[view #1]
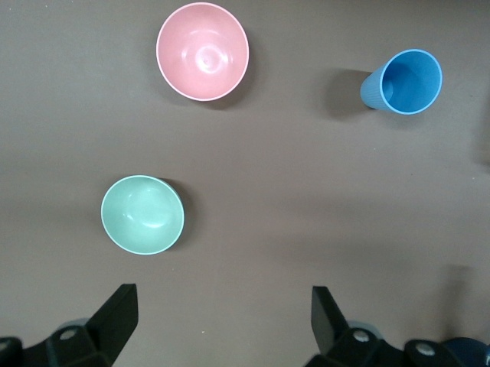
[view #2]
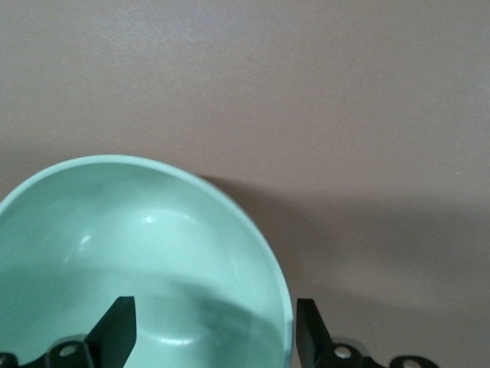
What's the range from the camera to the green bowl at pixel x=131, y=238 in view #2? 18.2 cm
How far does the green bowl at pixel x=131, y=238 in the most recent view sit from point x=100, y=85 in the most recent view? 8.2 cm
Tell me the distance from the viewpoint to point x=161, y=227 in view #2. 18.0 cm
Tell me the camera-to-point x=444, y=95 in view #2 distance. 16.5 cm
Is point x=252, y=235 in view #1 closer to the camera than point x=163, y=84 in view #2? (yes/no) no
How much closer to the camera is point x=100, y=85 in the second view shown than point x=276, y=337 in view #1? 40.1 cm
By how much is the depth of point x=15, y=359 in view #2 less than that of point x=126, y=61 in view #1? 37.8 cm
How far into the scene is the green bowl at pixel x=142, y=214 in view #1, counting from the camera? 52.8 cm
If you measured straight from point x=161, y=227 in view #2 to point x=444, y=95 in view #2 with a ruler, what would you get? 15.2 cm
